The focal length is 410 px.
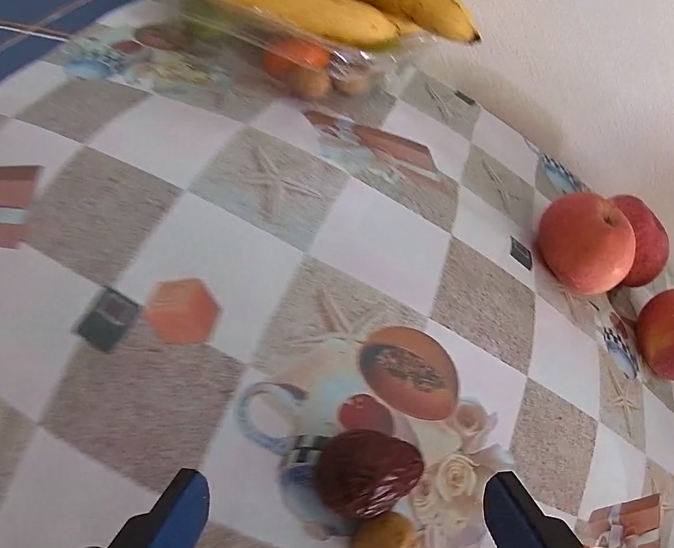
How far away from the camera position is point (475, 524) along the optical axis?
0.155 m

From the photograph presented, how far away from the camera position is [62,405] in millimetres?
124

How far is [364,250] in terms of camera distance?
20.3cm

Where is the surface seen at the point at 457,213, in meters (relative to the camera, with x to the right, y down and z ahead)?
(0.073, -0.040, 0.247)

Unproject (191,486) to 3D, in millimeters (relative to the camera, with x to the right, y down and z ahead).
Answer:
(-38, 53, 90)

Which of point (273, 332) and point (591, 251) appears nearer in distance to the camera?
point (273, 332)

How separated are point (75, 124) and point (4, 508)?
19.1 centimetres

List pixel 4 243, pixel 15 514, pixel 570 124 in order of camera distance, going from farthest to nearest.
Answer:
pixel 570 124, pixel 4 243, pixel 15 514

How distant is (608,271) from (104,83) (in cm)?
33.8

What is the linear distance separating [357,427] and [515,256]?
0.158 m

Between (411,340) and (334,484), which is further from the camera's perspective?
(411,340)

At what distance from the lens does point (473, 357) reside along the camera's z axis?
0.195m

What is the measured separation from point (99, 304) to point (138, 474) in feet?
0.226

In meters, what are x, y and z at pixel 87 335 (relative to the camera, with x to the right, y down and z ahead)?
(-0.098, 0.020, 0.140)

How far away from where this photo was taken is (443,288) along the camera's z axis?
0.685 ft

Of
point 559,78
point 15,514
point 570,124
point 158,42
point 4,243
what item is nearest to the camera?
point 15,514

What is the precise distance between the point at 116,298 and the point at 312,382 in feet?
0.291

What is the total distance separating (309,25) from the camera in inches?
8.34

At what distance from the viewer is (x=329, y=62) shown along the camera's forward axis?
8.77 inches

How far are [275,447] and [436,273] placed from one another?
0.121 metres

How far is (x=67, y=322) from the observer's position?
0.139m

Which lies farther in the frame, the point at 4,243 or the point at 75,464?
the point at 4,243

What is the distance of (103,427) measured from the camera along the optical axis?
0.415ft
